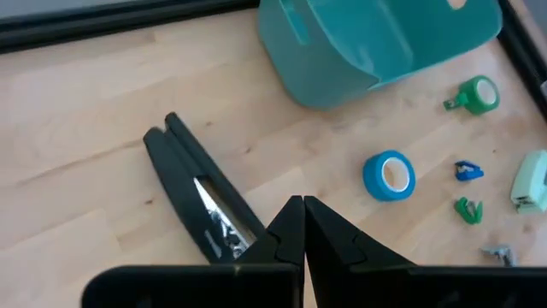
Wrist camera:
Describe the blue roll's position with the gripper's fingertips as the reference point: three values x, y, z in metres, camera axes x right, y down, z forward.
[0.134, -0.001, 0.243]
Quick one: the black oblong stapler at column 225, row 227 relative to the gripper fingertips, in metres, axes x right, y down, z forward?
[-0.055, 0.044, 0.138]
